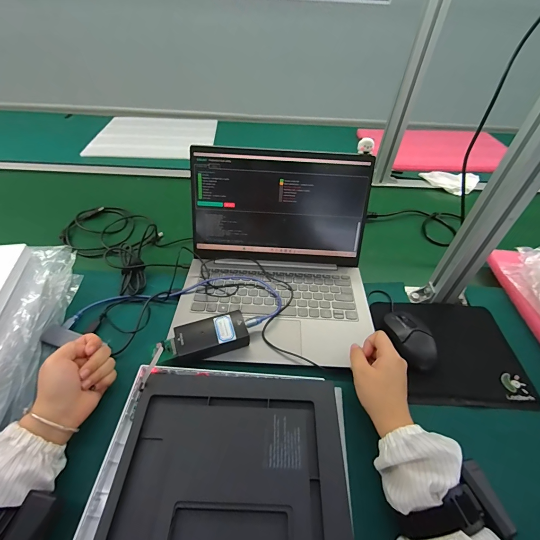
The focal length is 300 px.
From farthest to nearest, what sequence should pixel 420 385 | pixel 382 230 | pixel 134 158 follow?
pixel 134 158 > pixel 382 230 > pixel 420 385

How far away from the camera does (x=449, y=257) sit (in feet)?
1.66

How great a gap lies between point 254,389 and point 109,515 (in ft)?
0.63

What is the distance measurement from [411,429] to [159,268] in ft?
1.58

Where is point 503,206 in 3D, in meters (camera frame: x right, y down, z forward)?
(0.311, -0.085, 0.405)

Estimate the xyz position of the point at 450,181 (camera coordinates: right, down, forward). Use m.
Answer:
(0.534, -0.262, 0.899)

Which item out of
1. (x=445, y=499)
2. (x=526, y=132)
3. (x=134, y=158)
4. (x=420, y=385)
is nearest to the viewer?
(x=445, y=499)

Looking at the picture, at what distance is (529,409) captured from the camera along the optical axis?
1.385 feet

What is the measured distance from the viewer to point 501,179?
1.304 feet

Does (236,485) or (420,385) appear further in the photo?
(420,385)

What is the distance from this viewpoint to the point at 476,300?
571 millimetres

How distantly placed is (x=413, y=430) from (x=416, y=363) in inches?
5.39

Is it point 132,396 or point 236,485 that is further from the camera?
point 132,396

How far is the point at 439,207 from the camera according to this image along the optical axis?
836 mm

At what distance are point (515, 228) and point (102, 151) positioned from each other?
1221 mm

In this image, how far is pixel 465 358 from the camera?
49.0 cm

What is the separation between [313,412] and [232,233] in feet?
1.13

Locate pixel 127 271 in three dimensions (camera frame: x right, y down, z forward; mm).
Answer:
(-259, 3, 556)

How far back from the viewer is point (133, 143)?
0.99 metres

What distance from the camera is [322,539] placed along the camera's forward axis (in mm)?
293

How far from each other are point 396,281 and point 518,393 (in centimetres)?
24.7

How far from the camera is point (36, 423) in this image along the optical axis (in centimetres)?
33.4

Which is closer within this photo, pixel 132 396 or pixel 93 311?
pixel 132 396
